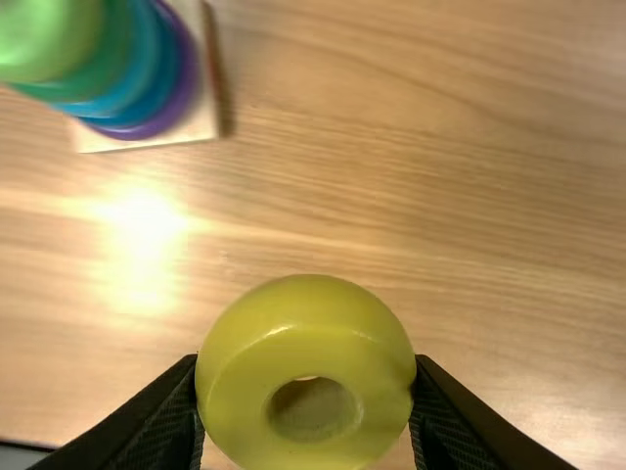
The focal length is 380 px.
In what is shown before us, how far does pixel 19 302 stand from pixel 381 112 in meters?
0.275

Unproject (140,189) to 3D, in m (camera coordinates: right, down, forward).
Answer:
(-0.108, -0.031, 0.244)

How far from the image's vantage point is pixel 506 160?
0.241 m

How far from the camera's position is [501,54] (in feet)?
0.752

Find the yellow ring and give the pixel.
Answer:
(304,328)

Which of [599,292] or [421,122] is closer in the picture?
[421,122]

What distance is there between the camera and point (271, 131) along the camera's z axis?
23.8 centimetres

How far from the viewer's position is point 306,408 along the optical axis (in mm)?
87

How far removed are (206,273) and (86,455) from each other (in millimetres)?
206

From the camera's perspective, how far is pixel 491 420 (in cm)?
6.1

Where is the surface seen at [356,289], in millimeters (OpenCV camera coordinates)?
(11, 12, 84)

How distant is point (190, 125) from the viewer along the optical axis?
0.718 feet

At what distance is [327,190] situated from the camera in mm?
245

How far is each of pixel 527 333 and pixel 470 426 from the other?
0.242 metres

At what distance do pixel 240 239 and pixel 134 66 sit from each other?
0.398 ft

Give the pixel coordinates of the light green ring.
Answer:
[44, 40]

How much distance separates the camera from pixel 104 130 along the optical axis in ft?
0.660

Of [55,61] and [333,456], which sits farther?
[55,61]
